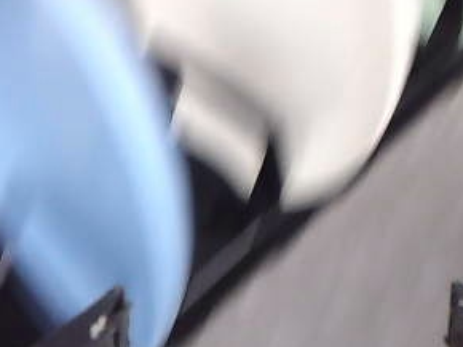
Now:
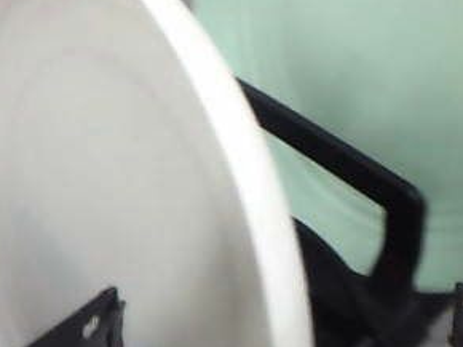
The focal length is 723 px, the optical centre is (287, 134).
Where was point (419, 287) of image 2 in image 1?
[462, 38]
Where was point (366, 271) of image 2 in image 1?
[428, 36]
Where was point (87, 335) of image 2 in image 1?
on the gripper
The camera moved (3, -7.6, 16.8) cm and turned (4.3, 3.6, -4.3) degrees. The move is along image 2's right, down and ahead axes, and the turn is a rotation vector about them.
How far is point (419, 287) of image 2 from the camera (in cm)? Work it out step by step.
Match in image 1: (462, 38)
Lens distortion: small
With the camera's turn undone = (462, 38) rotated by (-4.3, -3.6, 4.3) degrees = (418, 105)
Disparity in y = 105 - 287 = -182 px
Pixels from centre = 105 - 134 = -29 px
Depth = (focal length * move down - pixels from centre * move ahead) / disparity = (723 * (-7.6) - (-29) * 16.8) / (-182) = (-5494.8 - (-487.2)) / (-182) = -5007.6 / (-182) = 27.5 cm
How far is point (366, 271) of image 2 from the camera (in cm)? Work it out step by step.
Match in image 1: (428, 36)
Lens distortion: small
With the camera's turn undone = (428, 36) rotated by (-4.3, -3.6, 4.3) degrees = (385, 100)
Disparity in y = 100 - 271 = -171 px
Pixels from centre = 100 - 134 = -34 px
Depth = (focal length * move down - pixels from centre * move ahead) / disparity = (723 * (-7.6) - (-34) * 16.8) / (-171) = (-5494.8 - (-571.2)) / (-171) = -4923.6 / (-171) = 28.8 cm
